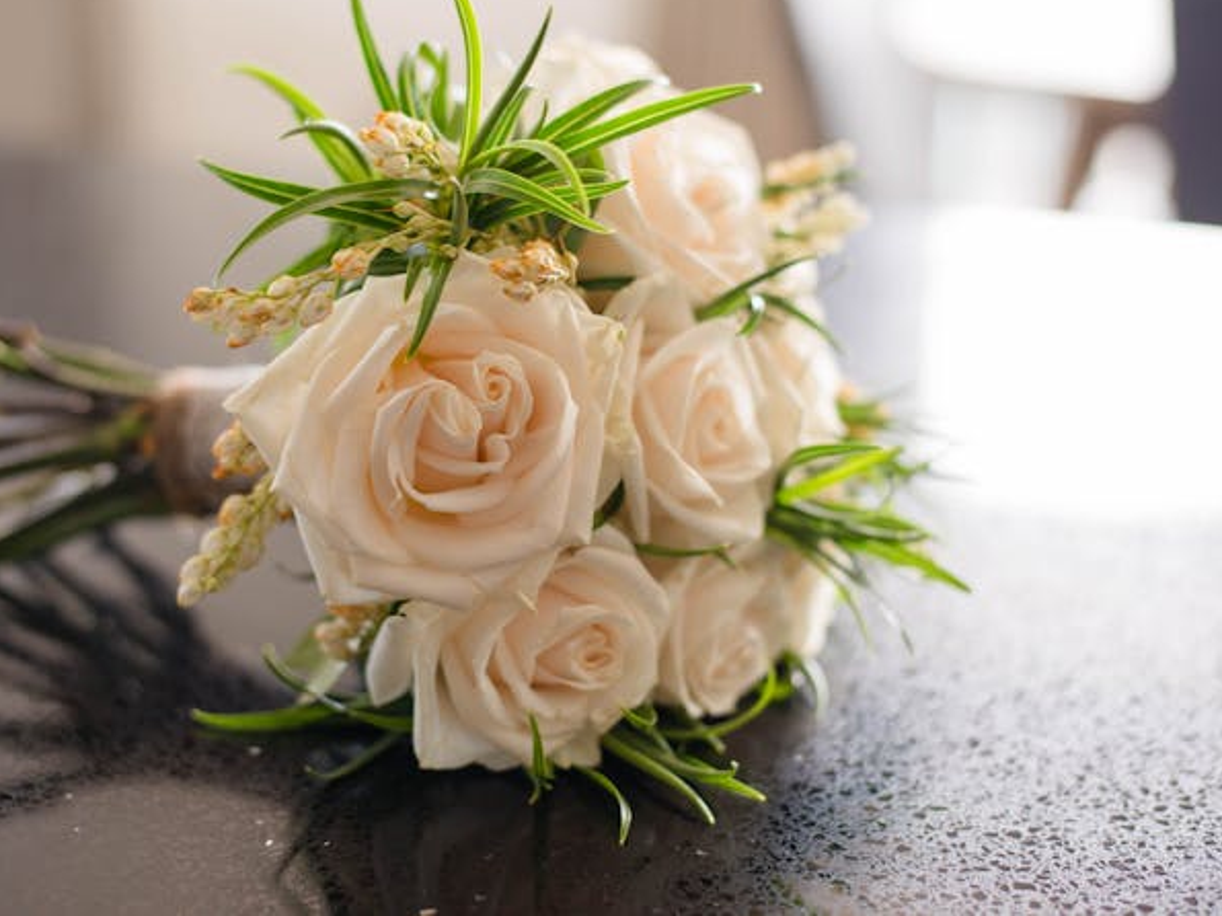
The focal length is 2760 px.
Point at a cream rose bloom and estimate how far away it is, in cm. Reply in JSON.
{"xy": [440, 436], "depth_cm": 63.3}
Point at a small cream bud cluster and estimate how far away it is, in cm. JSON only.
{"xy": [263, 307], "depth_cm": 63.7}
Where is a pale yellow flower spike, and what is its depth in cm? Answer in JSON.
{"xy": [233, 541], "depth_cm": 66.0}
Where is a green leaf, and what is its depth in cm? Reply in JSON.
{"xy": [467, 44], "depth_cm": 66.0}
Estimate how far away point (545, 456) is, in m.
0.635
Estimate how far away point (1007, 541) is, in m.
0.871
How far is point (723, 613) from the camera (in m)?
0.705
